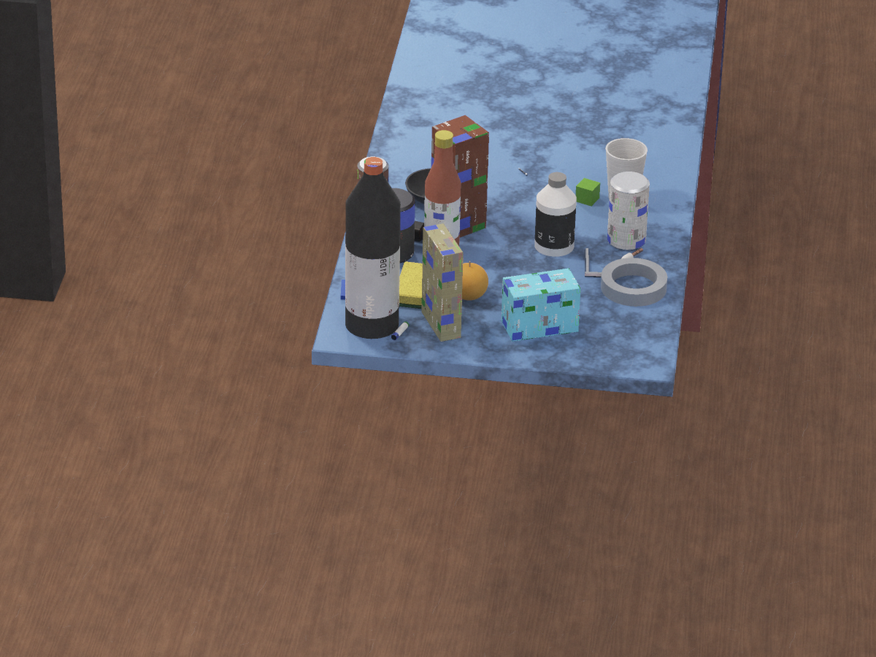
> Can the hand, opened 0.2 metres, get around the can located at (628,210)?
yes
> So how far away from us is the battery in this picture (m)? Roughly is fine. Leave out the unit.
5.3
> Any idea how far the box located at (540,304) is from the cube located at (588,192) (m)? Roughly is fine. Leave out the unit.
0.4
